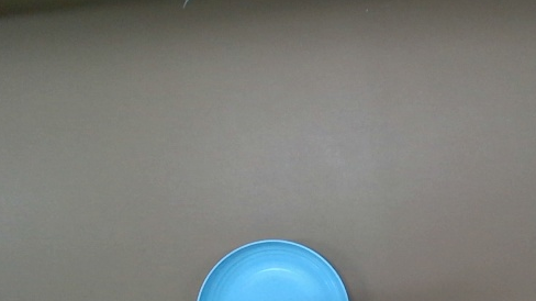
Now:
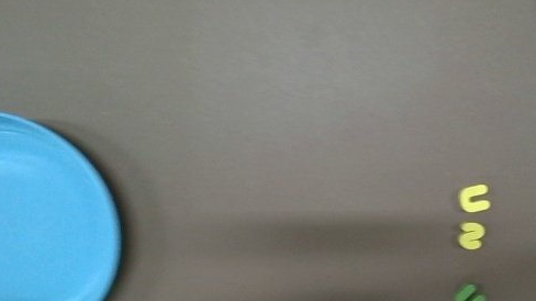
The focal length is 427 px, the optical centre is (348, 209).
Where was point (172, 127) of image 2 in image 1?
[369, 232]
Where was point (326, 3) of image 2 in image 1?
[454, 144]
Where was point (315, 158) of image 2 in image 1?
[461, 238]
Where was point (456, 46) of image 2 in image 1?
[535, 156]
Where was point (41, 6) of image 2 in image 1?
[286, 172]
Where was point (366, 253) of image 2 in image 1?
[502, 294]
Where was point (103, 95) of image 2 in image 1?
[325, 218]
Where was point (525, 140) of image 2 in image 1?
out of view
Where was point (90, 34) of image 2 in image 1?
[315, 183]
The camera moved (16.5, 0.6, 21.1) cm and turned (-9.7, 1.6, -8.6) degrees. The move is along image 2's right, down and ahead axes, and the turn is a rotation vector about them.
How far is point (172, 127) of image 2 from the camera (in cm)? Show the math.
In image 1: (369, 232)
Lens distortion: small
Without the rotation = (369, 232) rotated by (9.7, -1.6, 8.6) degrees = (359, 162)
Shift in x = 359 - 172 = 187 px
Pixels from centre = 359 - 348 = 11 px
Depth = (focal length * move right - pixels from centre * move ahead) / shift = (427 * 16.5 - 11 * 21.1) / 187 = (7045.5 - 232.1) / 187 = 6813.4 / 187 = 36.4 cm
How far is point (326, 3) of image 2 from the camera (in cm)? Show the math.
In image 1: (454, 144)
Lens distortion: small
Without the rotation = (454, 144) rotated by (9.7, -1.6, 8.6) degrees = (460, 85)
Shift in x = 460 - 326 = 134 px
Pixels from centre = 460 - 348 = 112 px
Depth = (focal length * move right - pixels from centre * move ahead) / shift = (427 * 16.5 - 112 * 21.1) / 134 = (7045.5 - 2363.2) / 134 = 4682.3 / 134 = 34.9 cm
